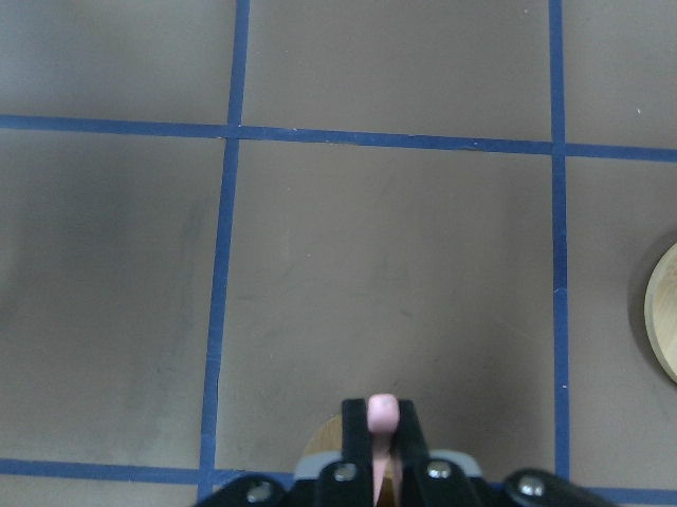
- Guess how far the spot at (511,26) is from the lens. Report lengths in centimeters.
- 36.8 centimeters
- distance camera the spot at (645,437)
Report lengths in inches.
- 13.0 inches
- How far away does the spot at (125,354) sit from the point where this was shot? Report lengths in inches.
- 13.2 inches
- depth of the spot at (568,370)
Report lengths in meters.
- 0.337 meters
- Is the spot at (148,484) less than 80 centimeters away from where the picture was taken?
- yes
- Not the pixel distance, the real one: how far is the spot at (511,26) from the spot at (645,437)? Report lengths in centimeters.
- 30.8 centimeters
